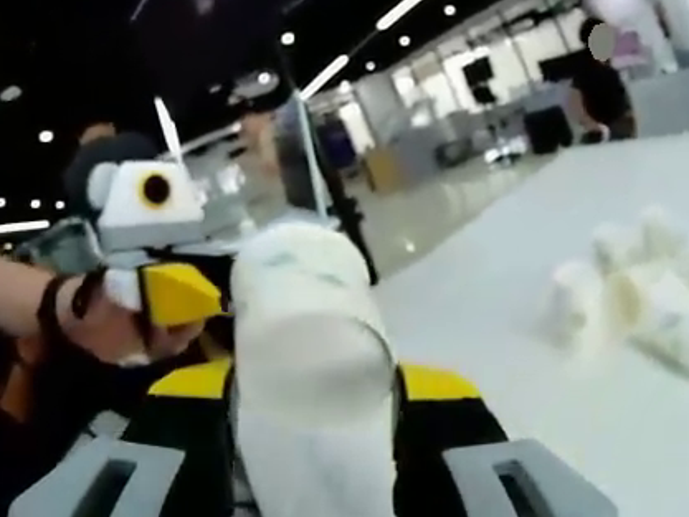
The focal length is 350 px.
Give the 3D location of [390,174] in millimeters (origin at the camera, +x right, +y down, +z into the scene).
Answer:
(737, -1304, 5351)

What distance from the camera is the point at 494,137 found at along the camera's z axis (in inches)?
190.24

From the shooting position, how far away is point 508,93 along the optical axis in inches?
179.28

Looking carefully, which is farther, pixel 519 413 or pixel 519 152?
pixel 519 152

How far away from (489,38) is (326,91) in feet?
9.314

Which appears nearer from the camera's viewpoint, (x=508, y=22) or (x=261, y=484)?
(x=261, y=484)

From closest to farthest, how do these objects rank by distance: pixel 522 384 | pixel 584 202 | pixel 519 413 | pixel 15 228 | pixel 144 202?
pixel 144 202 < pixel 519 413 < pixel 522 384 < pixel 584 202 < pixel 15 228

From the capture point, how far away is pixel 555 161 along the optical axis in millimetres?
951

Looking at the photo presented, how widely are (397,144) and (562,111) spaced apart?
264.5cm

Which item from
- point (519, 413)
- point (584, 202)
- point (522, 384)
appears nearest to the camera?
point (519, 413)

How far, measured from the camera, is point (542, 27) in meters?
3.907

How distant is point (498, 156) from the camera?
15.884ft

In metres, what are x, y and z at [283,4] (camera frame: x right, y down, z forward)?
(-0.097, -0.432, 0.477)

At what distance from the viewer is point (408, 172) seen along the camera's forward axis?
528.9 cm

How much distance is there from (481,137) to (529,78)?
4.208ft

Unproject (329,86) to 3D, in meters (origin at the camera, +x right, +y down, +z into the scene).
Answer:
(-0.206, -2.775, 5.202)

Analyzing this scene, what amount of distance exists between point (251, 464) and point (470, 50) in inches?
226.06

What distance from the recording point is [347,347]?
0.108 meters

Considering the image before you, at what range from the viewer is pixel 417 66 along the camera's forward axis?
480.5 cm

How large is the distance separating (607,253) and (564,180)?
56.3cm

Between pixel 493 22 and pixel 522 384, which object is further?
pixel 493 22

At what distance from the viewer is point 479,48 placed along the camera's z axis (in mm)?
4430

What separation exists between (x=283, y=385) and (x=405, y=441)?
0.140 ft
